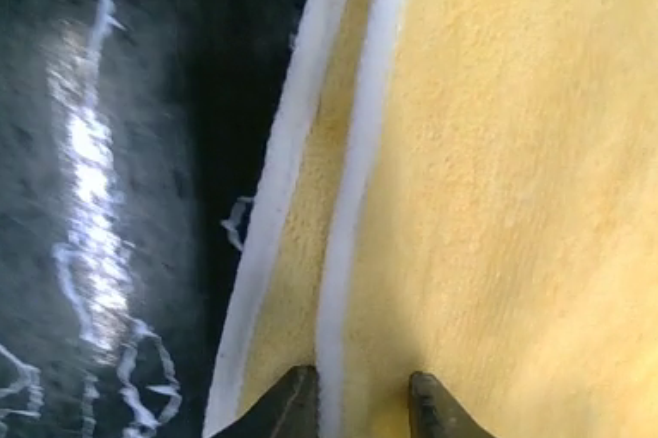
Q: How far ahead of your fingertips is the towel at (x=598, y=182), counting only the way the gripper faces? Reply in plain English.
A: Along where the gripper points, the separation between its tips and the towel at (x=598, y=182) is 2.7 centimeters.
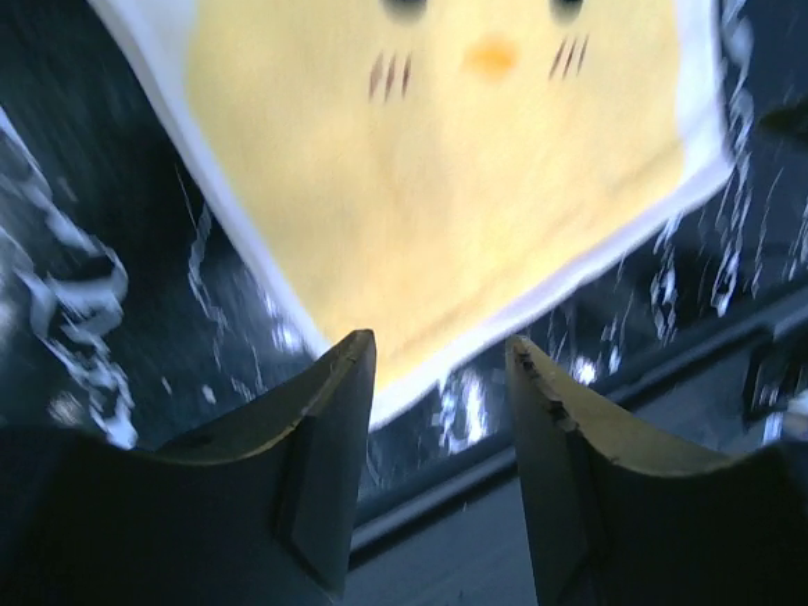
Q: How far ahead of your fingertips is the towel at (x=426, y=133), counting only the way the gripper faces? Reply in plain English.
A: Along where the gripper points, the separation between its tips and the towel at (x=426, y=133) is 9.1 centimeters.
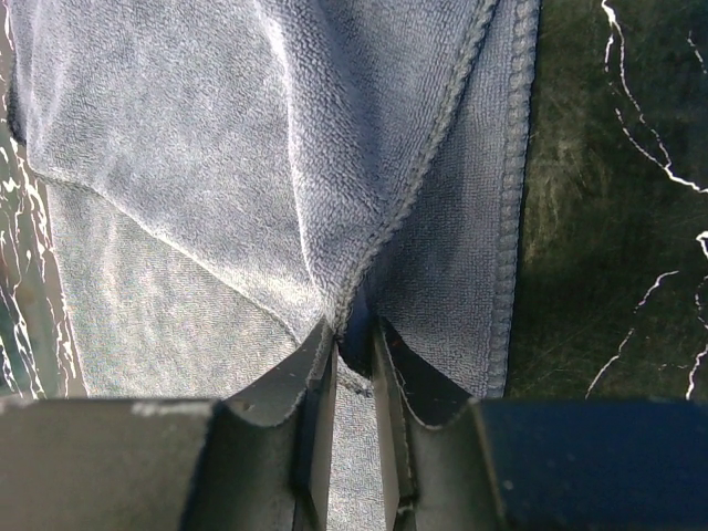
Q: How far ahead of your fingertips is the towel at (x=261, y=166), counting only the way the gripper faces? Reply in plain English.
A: Along where the gripper points, the separation between its tips and the towel at (x=261, y=166) is 5.9 centimeters.
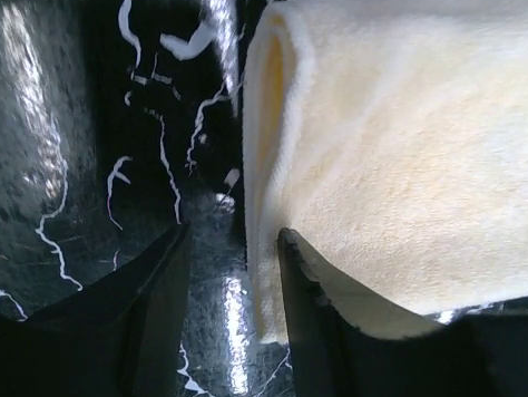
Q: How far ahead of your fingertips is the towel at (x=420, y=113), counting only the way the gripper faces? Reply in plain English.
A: Along where the gripper points, the separation between its tips and the towel at (x=420, y=113) is 2.3 centimeters.
